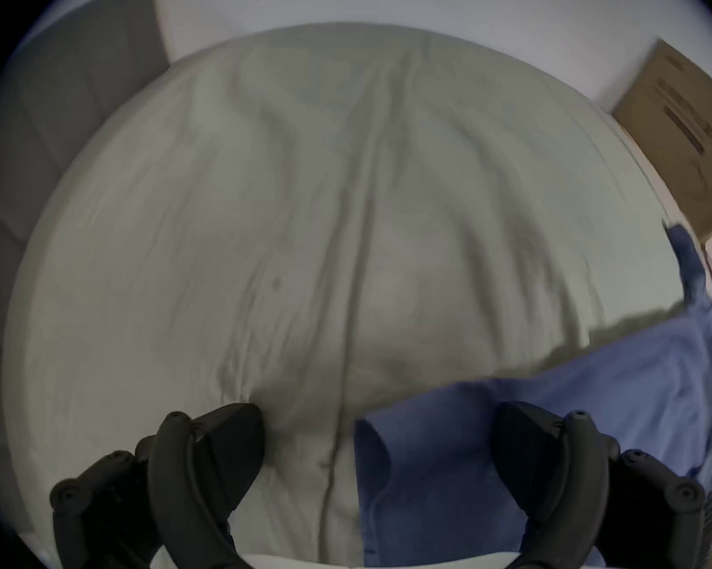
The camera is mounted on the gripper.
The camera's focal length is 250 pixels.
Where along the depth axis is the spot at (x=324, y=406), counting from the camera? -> That's 8.1 centimeters.
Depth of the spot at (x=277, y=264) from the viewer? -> Approximately 10.2 centimeters.
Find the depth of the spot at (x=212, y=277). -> 10.0 centimeters.
